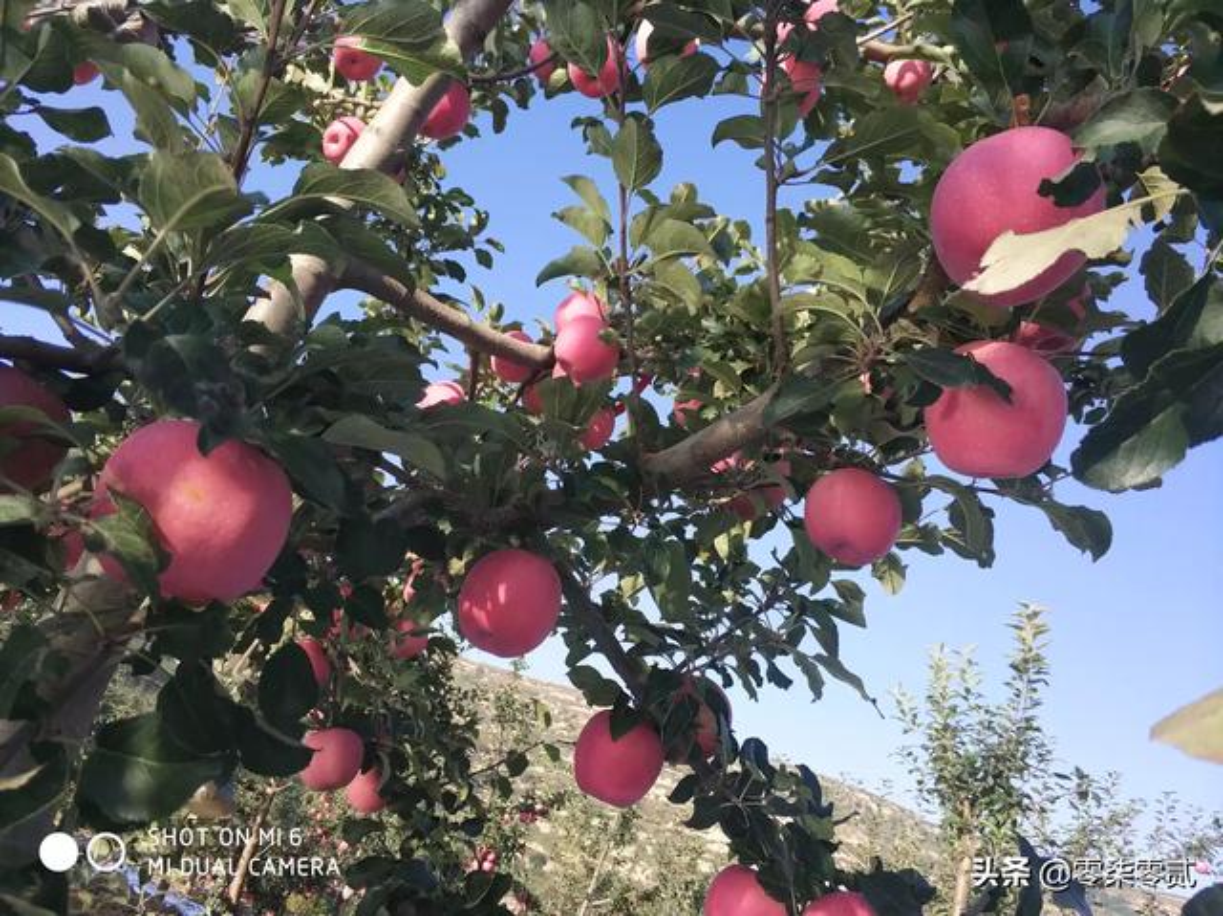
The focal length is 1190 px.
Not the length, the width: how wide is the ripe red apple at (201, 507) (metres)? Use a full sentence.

The ripe red apple at (201, 507) has a width of 0.08 metres.

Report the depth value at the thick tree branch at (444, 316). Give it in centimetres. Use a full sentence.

Seen from the camera, the thick tree branch at (444, 316) lies at a depth of 102 centimetres.

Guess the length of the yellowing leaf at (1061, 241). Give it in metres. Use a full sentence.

The span of the yellowing leaf at (1061, 241) along its longest direction is 0.09 metres.

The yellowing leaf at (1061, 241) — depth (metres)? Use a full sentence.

The range from the camera to the yellowing leaf at (1061, 241) is 0.44 metres.

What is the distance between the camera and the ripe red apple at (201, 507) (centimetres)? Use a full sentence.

The ripe red apple at (201, 507) appears at a camera distance of 53 centimetres.

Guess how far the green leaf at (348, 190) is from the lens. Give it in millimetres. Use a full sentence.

Measured from the camera, the green leaf at (348, 190) is 573 millimetres away.

